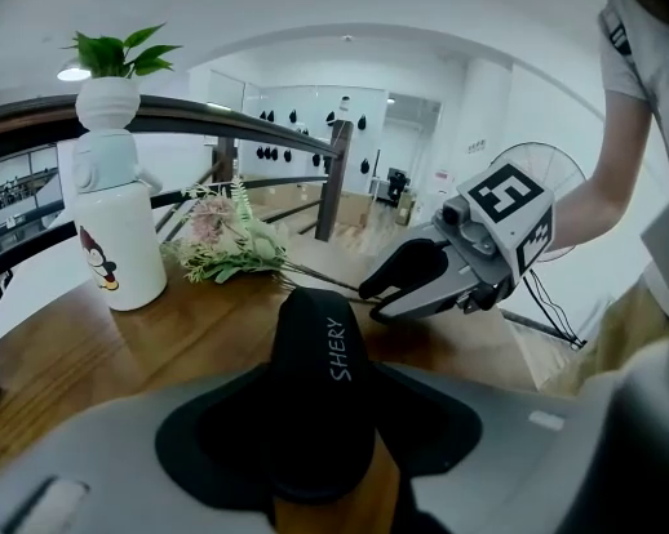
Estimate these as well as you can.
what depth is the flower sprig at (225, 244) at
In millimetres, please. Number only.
230
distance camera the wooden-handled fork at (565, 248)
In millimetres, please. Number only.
No wooden-handled fork in this image.
